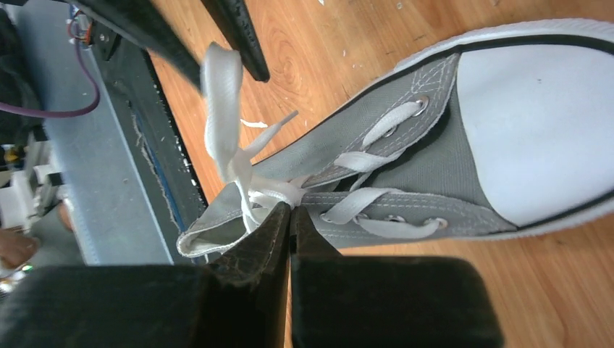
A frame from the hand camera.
8.9 inches — is the surface at 553,98 closer than that to the camera? Write 1 for yes and 0 for no.
Answer:
1
2 inches — is the surface at 566,290 closer than that to the camera? Write 1 for yes and 0 for no.
Answer:
0
20 inches — is the surface at 321,93 closer than that to the camera? Write 1 for yes and 0 for no.
Answer:
1
8 inches — is the surface at 380,156 closer than that to the camera? Write 1 for yes and 0 for no.
Answer:
1
0.6 inches — is the surface at 453,312 closer than that to the camera? Write 1 for yes and 0 for no.
Answer:
0
40 inches — is the surface at 92,80 closer than that to the camera? Write 1 for yes and 0 for no.
Answer:
1
